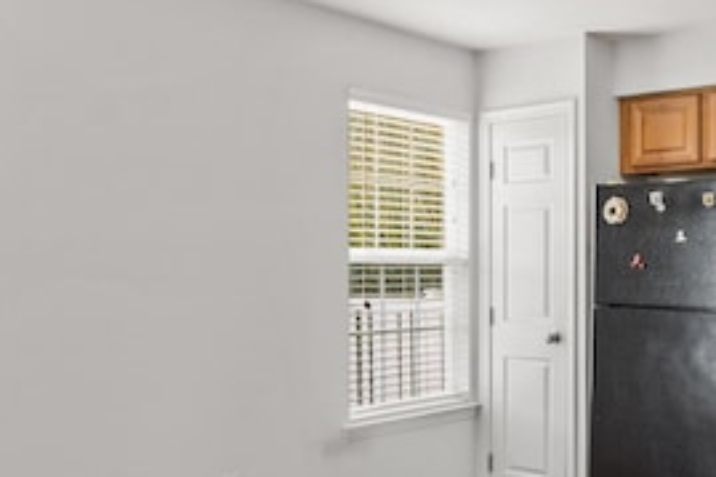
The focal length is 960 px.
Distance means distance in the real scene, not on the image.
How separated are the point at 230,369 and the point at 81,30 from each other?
132cm

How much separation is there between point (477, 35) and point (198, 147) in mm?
1583

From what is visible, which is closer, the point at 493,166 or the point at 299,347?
the point at 299,347

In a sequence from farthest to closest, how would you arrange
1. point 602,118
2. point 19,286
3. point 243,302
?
point 602,118 > point 243,302 > point 19,286

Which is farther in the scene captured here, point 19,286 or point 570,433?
point 570,433

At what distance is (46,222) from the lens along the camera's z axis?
3.21 m

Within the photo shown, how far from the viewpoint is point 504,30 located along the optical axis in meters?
4.41

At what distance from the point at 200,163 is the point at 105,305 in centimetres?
65

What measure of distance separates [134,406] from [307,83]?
150 cm

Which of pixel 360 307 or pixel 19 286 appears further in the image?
pixel 360 307

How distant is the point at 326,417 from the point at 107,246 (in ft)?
4.06

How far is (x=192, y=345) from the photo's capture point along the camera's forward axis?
3.59 meters

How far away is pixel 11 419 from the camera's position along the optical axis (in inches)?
122

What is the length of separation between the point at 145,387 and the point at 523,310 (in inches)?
77.3

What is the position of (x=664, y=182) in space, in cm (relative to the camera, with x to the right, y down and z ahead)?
(131, -24, 398)

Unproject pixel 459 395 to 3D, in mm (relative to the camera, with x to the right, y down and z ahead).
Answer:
(515, 794, 4753)

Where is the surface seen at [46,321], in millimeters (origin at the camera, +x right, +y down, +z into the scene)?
(-1003, 273, 3205)

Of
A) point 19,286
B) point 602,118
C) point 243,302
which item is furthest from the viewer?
point 602,118

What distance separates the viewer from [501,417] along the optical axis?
4.70 meters

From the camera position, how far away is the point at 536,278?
4.58 meters

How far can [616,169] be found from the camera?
4.56 metres

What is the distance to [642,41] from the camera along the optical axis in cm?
449

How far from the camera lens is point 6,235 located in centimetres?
312
